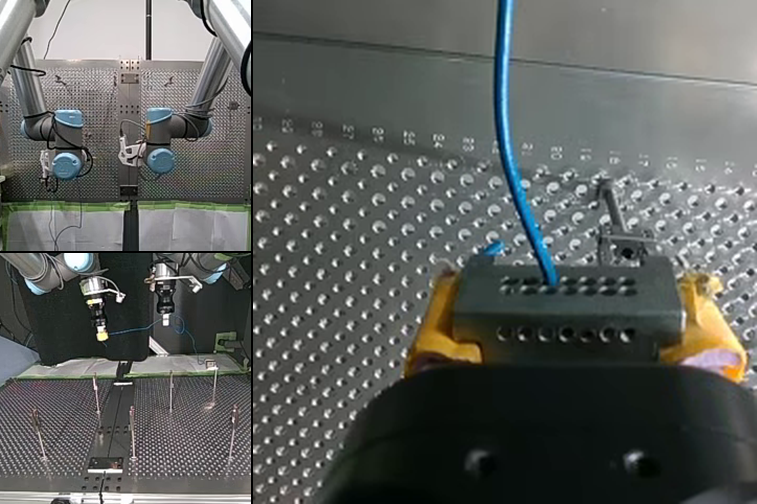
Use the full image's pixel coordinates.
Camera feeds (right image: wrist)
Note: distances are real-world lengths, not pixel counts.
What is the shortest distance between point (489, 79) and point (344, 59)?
0.093m

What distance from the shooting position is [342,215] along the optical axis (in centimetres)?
45.6

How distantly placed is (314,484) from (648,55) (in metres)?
0.432

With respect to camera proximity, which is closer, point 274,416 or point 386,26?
point 386,26

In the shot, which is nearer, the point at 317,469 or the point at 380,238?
the point at 380,238

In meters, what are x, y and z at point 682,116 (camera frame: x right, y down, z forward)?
(0.119, -0.091, 0.413)

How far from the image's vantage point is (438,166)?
1.437 ft

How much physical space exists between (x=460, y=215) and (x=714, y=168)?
180mm

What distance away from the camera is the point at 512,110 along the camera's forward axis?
42.0cm

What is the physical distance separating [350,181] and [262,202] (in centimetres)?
6.4

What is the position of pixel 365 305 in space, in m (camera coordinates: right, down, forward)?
(-0.103, 0.040, 0.480)

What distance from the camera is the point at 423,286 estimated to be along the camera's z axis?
0.471 metres

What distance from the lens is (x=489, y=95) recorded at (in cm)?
41.8

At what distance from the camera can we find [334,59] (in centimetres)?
41.8

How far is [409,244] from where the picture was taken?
18.11 inches

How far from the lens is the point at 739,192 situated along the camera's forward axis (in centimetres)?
43.1

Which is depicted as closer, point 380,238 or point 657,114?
point 657,114

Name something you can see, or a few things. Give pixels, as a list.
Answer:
- blue cable (512, 158)
- grey connector (564, 301)
